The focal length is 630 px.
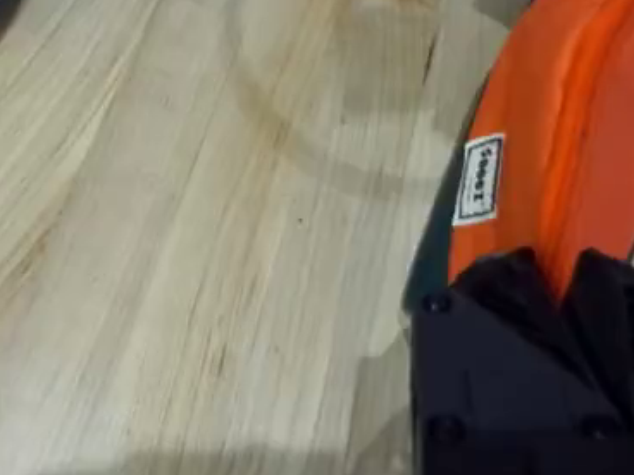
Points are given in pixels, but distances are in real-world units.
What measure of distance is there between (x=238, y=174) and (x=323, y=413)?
10.9 cm

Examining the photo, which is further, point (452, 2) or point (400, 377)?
point (452, 2)

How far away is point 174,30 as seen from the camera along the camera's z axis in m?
0.314

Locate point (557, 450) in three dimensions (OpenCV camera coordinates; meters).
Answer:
(0.036, 0.032, 0.092)

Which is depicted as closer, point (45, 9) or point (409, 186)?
point (409, 186)

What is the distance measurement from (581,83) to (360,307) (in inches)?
4.78

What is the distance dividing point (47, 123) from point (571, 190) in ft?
0.738

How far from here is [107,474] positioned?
23.4 cm

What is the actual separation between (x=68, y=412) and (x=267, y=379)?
0.071 metres

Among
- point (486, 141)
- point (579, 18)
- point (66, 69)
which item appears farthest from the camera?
point (66, 69)

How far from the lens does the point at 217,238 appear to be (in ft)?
0.885

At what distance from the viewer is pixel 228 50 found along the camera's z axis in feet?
1.015

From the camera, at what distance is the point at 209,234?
271mm

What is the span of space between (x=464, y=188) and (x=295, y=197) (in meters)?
0.077

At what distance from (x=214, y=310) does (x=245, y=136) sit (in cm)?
8.2

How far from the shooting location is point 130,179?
11.07 inches

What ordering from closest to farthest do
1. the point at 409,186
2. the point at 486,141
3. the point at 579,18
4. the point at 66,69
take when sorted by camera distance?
the point at 579,18
the point at 486,141
the point at 409,186
the point at 66,69

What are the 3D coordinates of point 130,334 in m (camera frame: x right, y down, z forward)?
(-0.071, 0.037, 0.254)

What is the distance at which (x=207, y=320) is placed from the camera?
0.840 feet

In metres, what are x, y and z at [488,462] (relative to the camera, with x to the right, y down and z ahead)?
(0.025, 0.033, 0.091)

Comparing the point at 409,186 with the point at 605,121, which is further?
the point at 409,186

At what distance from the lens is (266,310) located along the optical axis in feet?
0.844

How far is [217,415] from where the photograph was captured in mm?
241
